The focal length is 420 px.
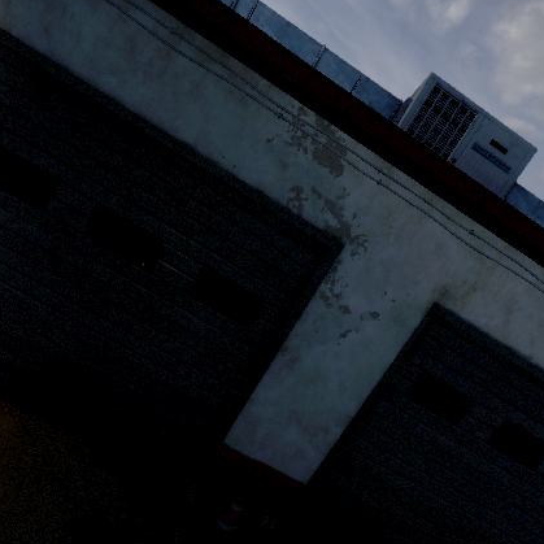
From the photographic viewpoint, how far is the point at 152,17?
368cm

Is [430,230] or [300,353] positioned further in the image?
[300,353]

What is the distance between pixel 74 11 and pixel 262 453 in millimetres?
4215

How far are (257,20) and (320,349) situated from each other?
3526mm

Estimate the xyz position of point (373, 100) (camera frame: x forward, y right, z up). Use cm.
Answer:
(474, 116, 186)

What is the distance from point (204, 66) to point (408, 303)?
8.73 ft

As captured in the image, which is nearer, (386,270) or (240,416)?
(386,270)

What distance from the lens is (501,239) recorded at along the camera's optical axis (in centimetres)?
362

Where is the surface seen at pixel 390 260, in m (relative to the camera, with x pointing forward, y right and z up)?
(3.77, 1.11, 0.10)

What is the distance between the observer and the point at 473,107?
4353mm

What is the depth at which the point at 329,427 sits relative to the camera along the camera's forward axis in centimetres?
409

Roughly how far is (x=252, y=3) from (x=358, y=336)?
3.65 m

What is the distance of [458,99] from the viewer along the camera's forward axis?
14.3 ft

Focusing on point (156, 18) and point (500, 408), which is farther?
point (500, 408)

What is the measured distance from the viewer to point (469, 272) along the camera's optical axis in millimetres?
3697

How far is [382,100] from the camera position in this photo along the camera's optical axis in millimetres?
4735

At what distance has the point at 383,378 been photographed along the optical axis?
160 inches

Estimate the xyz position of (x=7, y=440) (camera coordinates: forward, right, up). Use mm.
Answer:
(4116, -2481, -1630)

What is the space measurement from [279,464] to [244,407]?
0.73m

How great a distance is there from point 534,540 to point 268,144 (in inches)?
206

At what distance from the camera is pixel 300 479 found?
13.8ft
